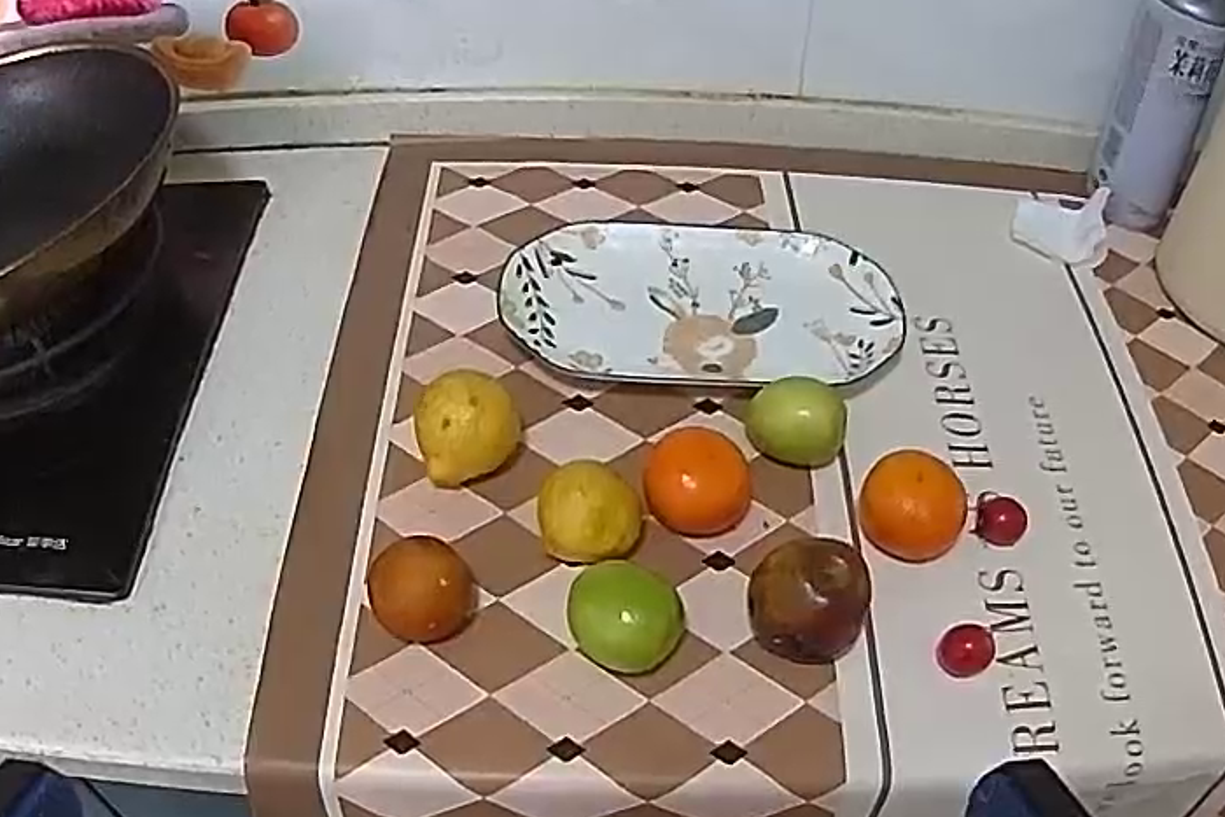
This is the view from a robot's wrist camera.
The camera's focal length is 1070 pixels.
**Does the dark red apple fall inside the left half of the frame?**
no

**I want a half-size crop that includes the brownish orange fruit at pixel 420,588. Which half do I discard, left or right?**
right

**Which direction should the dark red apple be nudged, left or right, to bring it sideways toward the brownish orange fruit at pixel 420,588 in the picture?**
left

